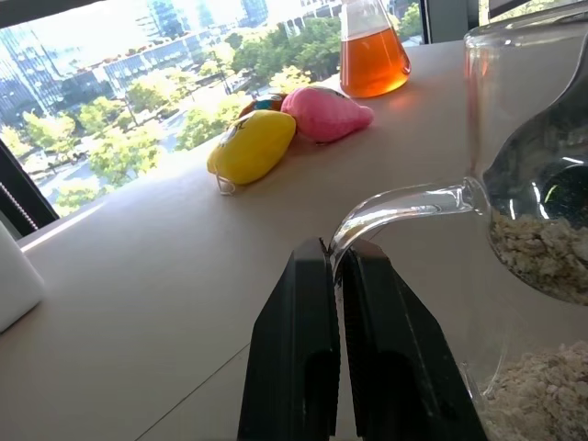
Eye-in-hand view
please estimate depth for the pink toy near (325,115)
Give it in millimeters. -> 380 mm.
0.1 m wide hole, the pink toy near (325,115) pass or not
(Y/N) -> Y.
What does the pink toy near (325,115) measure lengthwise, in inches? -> 3.4 in.
